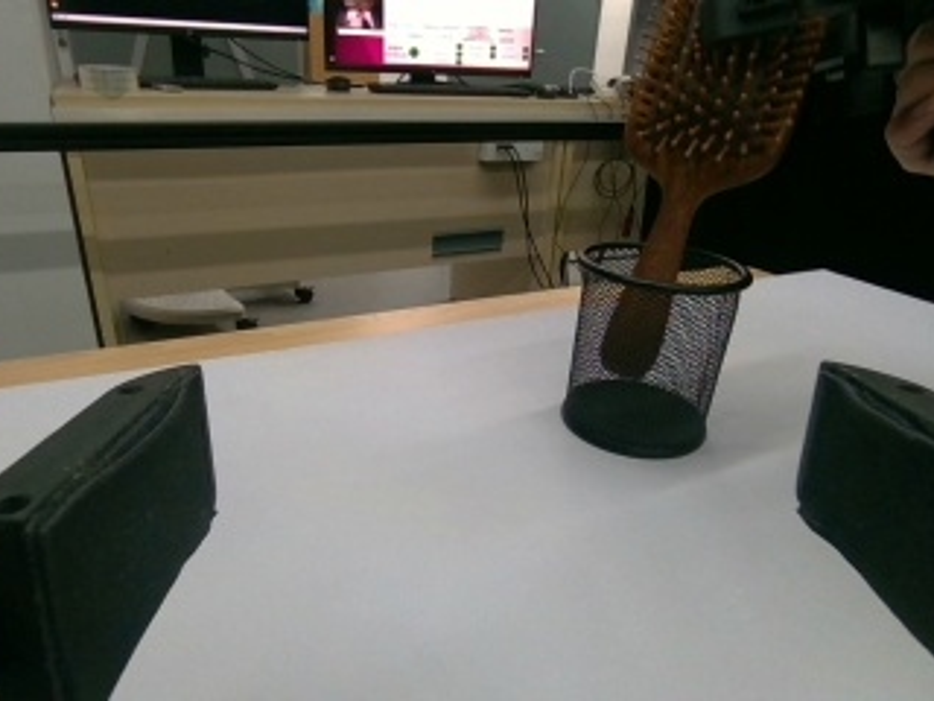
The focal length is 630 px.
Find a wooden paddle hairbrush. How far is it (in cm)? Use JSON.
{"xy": [716, 94], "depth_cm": 31.4}
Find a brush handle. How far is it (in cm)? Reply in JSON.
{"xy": [634, 334], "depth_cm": 31.5}
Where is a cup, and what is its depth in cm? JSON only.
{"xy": [634, 413], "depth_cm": 33.2}
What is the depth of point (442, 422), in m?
0.364
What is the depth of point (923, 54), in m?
0.267
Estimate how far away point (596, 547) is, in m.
0.270
